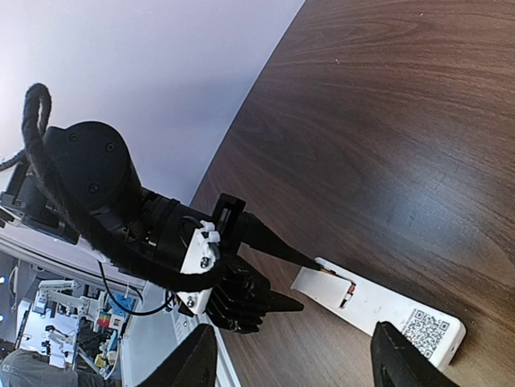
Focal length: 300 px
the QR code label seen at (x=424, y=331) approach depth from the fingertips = 0.05 m
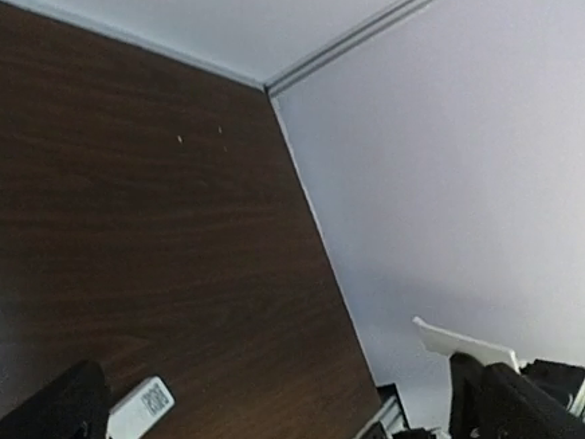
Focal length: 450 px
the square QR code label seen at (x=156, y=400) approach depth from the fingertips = 0.20 m
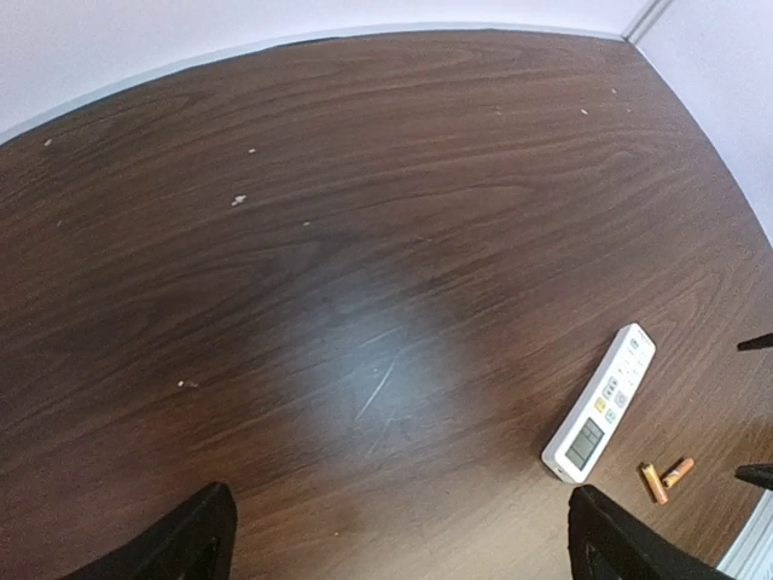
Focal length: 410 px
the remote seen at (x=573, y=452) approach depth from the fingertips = 0.13 m
